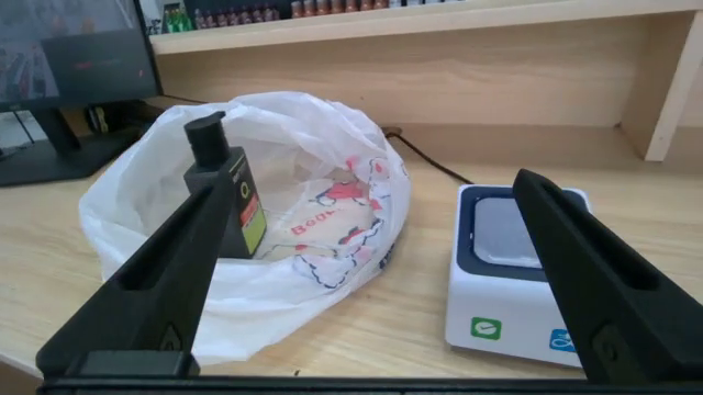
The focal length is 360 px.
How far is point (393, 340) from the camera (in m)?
0.262
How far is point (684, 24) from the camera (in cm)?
35.0
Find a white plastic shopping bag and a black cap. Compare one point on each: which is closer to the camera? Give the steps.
White plastic shopping bag: pixel (327, 169), depth ≈ 46.1 cm
Black cap: pixel (209, 144), depth ≈ 30.4 cm
Depths: 30.4 < 46.1
Closer: black cap
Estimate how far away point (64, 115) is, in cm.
69.7
